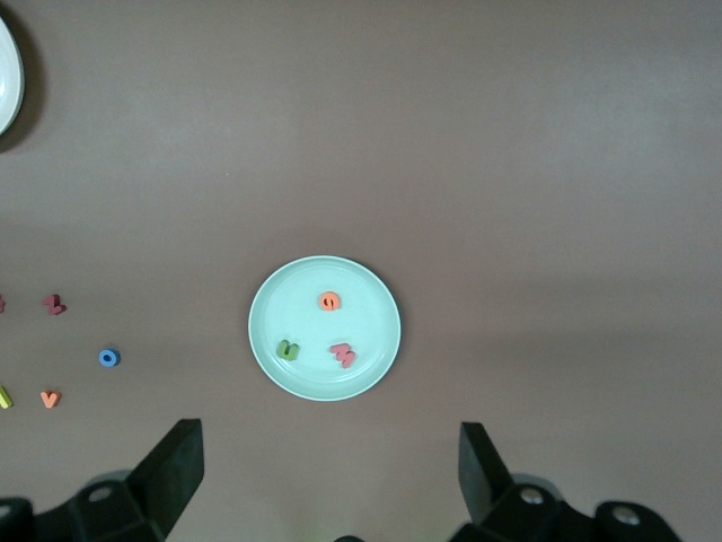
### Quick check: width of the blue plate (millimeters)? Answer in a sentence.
It's about 198mm across.

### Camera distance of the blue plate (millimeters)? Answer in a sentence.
It's roughly 591mm from the lens.

